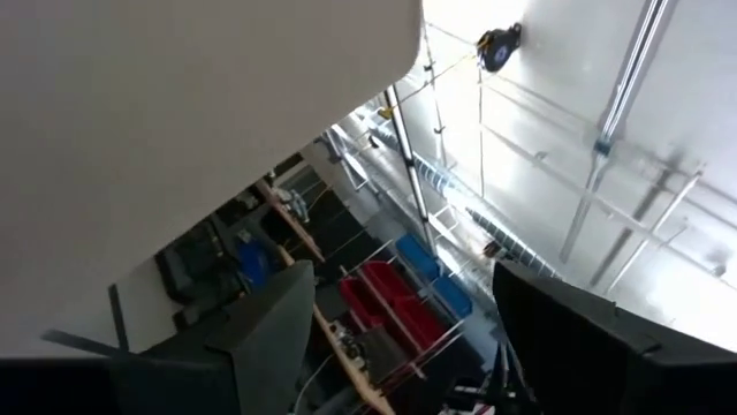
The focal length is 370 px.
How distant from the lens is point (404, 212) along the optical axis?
16.105ft

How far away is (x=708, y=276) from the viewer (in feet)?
7.500

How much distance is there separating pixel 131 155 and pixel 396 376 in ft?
11.474

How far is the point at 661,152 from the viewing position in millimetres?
2197

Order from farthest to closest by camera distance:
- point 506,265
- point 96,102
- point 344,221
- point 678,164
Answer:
point 344,221, point 678,164, point 96,102, point 506,265

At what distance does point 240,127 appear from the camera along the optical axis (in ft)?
0.533

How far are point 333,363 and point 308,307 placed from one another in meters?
3.075

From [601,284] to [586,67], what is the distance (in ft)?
6.324

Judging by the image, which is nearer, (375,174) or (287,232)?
(287,232)

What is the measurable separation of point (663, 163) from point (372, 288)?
2624mm

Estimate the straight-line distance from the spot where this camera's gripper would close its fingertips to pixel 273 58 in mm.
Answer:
107

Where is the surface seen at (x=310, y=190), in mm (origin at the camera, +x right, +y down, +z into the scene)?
(-790, -266, 4887)

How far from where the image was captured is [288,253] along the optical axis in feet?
12.300

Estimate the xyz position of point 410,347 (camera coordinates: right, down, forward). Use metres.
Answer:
(0.380, 1.303, 3.560)

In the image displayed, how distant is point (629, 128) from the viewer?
227.9 centimetres

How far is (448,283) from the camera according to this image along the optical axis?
12.993ft

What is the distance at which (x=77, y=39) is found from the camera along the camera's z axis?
0.394ft

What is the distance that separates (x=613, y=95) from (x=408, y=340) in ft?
8.564

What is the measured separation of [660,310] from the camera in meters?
2.849

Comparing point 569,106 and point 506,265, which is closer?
point 506,265

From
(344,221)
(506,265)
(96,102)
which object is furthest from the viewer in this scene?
(344,221)

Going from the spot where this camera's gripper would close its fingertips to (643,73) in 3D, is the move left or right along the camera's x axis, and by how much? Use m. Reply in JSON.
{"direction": "right", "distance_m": 1.476}

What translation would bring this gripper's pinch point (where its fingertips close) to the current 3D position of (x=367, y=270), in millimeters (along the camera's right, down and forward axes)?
(-40, 608, 3857)

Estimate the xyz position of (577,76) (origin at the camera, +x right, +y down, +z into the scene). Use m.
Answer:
(1.356, -0.881, 2.427)

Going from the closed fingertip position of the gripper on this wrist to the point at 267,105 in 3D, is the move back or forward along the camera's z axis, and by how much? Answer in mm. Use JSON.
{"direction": "forward", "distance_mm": 54}

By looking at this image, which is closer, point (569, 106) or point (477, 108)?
point (569, 106)

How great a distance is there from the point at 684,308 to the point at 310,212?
12.099 ft
